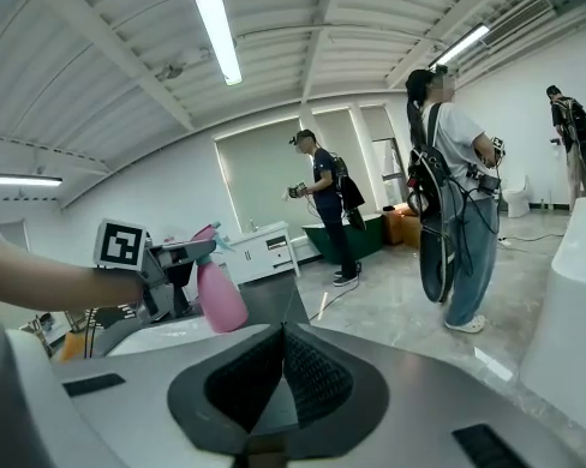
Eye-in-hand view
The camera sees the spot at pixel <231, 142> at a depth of 9.6 ft.
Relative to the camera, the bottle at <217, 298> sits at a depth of 1.0 ft.
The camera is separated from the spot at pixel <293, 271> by 9.3 ft.
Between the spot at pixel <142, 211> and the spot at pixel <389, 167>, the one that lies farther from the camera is the spot at pixel <389, 167>.
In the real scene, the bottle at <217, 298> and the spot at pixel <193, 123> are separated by 10.9 ft, point to point.
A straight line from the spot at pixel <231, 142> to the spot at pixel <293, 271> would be 8.3 ft long.
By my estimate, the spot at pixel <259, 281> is 9.1 ft from the camera.
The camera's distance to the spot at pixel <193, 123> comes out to 8.2 ft.
